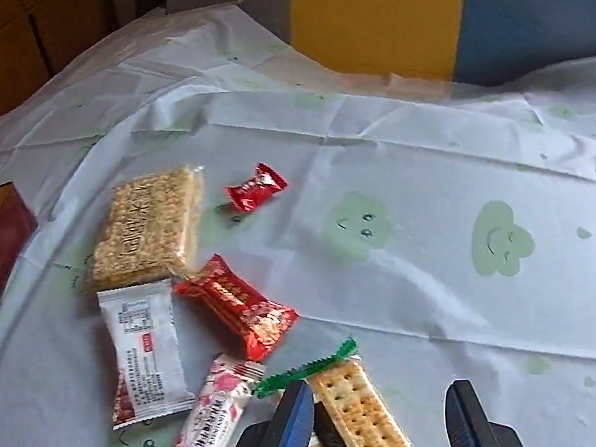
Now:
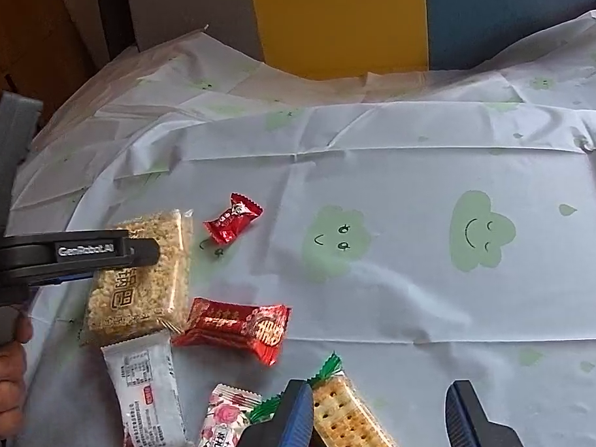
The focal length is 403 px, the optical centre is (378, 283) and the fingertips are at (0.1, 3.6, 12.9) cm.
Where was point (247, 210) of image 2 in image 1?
[271, 181]
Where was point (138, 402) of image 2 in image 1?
[136, 349]
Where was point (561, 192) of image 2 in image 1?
[580, 216]
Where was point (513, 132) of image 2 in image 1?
[539, 153]
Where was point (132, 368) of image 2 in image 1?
[130, 315]
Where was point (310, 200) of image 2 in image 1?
[336, 184]
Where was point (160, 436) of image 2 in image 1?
[158, 385]
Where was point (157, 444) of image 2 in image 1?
[154, 393]
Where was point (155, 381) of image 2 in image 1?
[155, 329]
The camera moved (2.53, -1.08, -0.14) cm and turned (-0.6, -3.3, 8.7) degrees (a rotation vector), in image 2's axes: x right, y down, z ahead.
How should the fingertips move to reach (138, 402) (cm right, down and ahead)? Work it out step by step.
In image 1: (136, 349)
Lens distortion: too large to triangulate
Depth ≈ 19.8 cm
Right of the camera ≈ -14.0 cm
Down from the camera ≈ 6.9 cm
From the fingertips = (right, down, depth) − fingertips = (-14.0, 6.9, 19.8) − (0.1, 3.6, 12.9) = (-14.1, 3.3, 6.9) cm
Between the fingers? no
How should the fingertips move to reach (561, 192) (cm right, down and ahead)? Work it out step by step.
In image 1: (580, 216)
Lens distortion: too large to triangulate
Depth ≈ 26.9 cm
Right of the camera ≈ 13.5 cm
Down from the camera ≈ -6.7 cm
From the fingertips = (right, down, depth) − fingertips = (13.5, -6.7, 26.9) − (0.1, 3.6, 12.9) = (13.4, -10.3, 14.0) cm
Between the fingers? no
